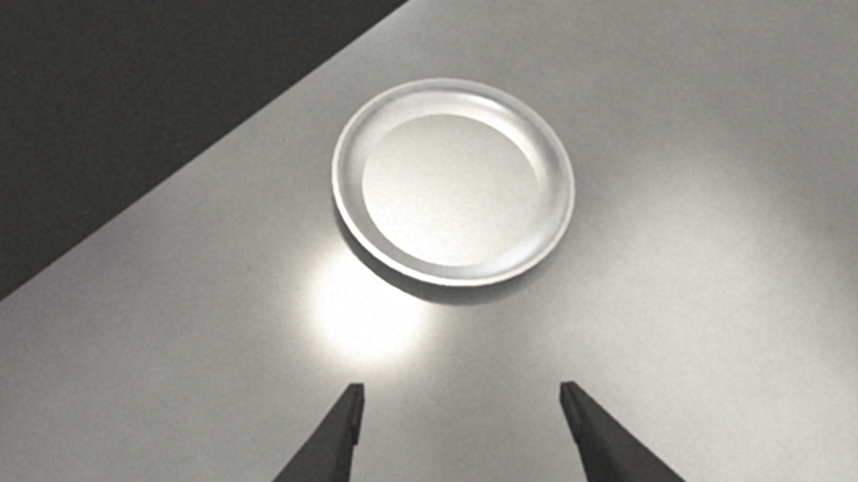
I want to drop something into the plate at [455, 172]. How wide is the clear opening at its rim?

17.7 cm

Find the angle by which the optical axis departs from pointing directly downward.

27 deg

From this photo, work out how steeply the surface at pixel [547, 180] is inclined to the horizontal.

24 deg

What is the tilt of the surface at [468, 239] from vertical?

90 deg

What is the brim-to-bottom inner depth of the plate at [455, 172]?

1.7 cm

